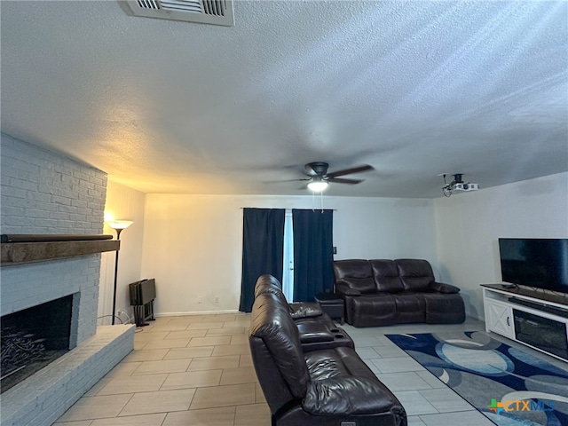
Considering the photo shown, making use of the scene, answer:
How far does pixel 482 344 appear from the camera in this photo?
3381 mm

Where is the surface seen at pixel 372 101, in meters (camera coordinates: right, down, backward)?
(0.53, -0.67, -1.49)

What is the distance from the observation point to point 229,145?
7.32 feet

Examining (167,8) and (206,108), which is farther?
(206,108)

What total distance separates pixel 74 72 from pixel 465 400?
3.74 meters

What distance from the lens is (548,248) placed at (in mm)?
3318

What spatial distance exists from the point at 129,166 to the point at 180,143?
3.77 feet

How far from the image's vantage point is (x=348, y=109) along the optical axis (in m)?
1.59

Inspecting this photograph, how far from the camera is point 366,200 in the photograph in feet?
17.6

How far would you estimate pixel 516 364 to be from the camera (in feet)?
9.36

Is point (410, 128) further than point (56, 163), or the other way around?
point (56, 163)

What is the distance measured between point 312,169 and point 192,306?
3699mm

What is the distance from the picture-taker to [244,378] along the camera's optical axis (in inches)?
103

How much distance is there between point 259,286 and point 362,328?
2.30 m

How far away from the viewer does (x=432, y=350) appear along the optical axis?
3232 millimetres

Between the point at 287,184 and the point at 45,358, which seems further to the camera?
the point at 287,184

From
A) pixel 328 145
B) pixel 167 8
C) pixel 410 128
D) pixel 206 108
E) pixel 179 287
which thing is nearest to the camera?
pixel 167 8

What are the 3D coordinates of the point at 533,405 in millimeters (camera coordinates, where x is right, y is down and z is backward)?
(2204, 1695, -2172)

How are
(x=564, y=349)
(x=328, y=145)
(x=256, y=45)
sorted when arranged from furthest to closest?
(x=564, y=349)
(x=328, y=145)
(x=256, y=45)

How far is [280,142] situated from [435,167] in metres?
2.04

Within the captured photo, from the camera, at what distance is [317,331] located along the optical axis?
8.63 feet

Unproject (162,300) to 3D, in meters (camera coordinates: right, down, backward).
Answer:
(-2.31, 1.66, -4.69)

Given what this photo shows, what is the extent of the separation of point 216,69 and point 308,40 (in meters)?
0.47
